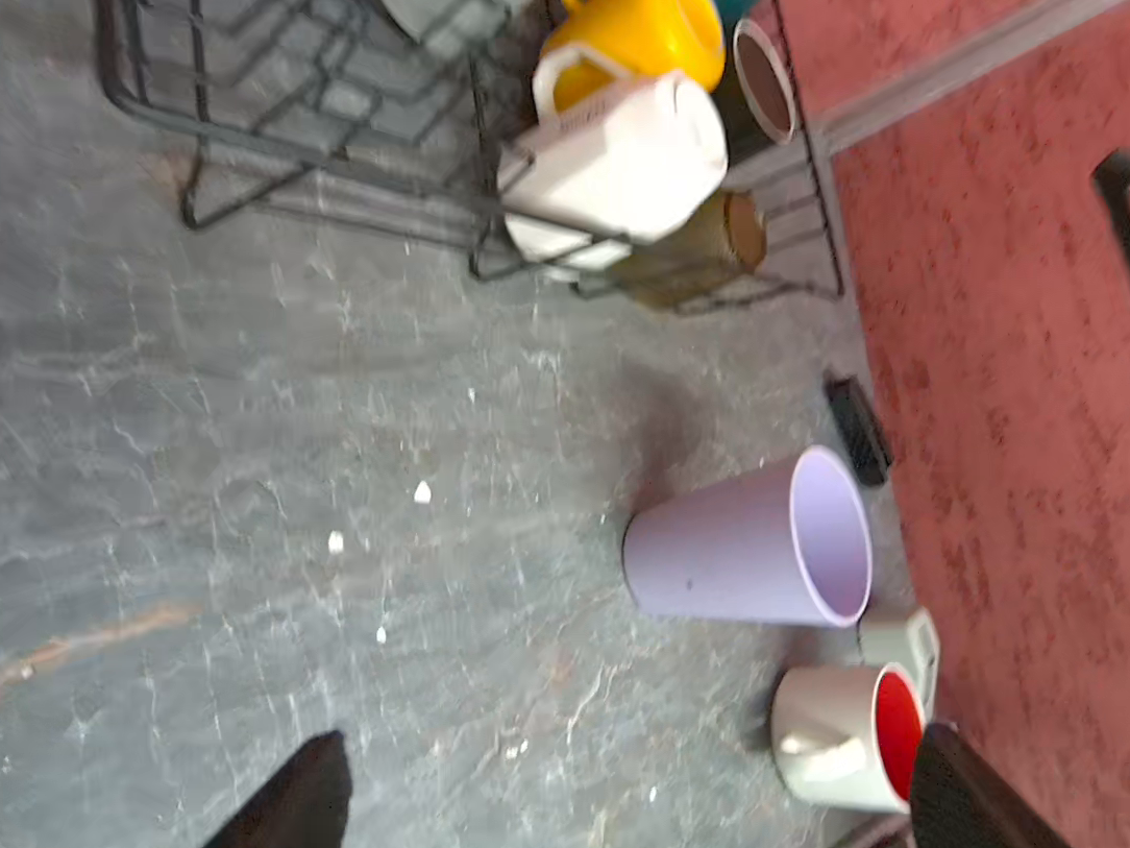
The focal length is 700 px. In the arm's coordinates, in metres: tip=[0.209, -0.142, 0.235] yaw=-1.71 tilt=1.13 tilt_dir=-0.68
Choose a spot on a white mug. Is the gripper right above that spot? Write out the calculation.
White mug: pixel (849, 717)
Going straight down, the gripper lands at: (113, 738)
Gap right in the picture: about 0.400 m
Gap up in the picture: about -0.002 m
Picture right, in the arm's axes = (cos(yaw), sin(yaw)) = (cos(-1.71), sin(-1.71)) = (-0.139, -0.990)
Picture up, in the arm's axes = (-sin(yaw), cos(yaw)) = (0.990, -0.139)
Move = gap right * picture right + gap up * picture up = 0.400 * (-0.139, -0.990) + (-0.002) * (0.990, -0.139) = (-0.058, -0.396) m
Target = tip + move = (0.209, -0.142) + (-0.058, -0.396) = (0.151, -0.538) m
Distance to move = sqrt((-0.058)^2 + (-0.396)^2) = 0.400 m
Lined up (within 0.02 m)? 0.400 >= 0.02, so no
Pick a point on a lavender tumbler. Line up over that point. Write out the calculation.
Lavender tumbler: pixel (758, 551)
Going straight down, the gripper lands at: (113, 738)
Gap right in the picture: about 0.239 m
Gap up in the picture: about 0.074 m
Picture right, in the arm's axes = (cos(yaw), sin(yaw)) = (cos(-1.71), sin(-1.71)) = (-0.139, -0.990)
Picture up, in the arm's axes = (-sin(yaw), cos(yaw)) = (0.990, -0.139)
Move = gap right * picture right + gap up * picture up = 0.239 * (-0.139, -0.990) + 0.074 * (0.990, -0.139) = (0.040, -0.247) m
Target = tip + move = (0.209, -0.142) + (0.040, -0.247) = (0.249, -0.389) m
Distance to move = sqrt(0.040^2 + (-0.247)^2) = 0.250 m
Lined up already (within 0.02 m)? 0.250 >= 0.02, so no
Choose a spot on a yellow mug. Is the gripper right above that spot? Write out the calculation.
Yellow mug: pixel (647, 25)
Going straight down, the gripper lands at: (113, 738)
Gap right in the picture: about 0.148 m
Gap up in the picture: about 0.339 m
Picture right, in the arm's axes = (cos(yaw), sin(yaw)) = (cos(-1.71), sin(-1.71)) = (-0.139, -0.990)
Picture up, in the arm's axes = (-sin(yaw), cos(yaw)) = (0.990, -0.139)
Move = gap right * picture right + gap up * picture up = 0.148 * (-0.139, -0.990) + 0.339 * (0.990, -0.139) = (0.315, -0.194) m
Target = tip + move = (0.209, -0.142) + (0.315, -0.194) = (0.524, -0.336) m
Distance to move = sqrt(0.315^2 + (-0.194)^2) = 0.370 m
Lined up (within 0.02 m)? 0.370 >= 0.02, so no
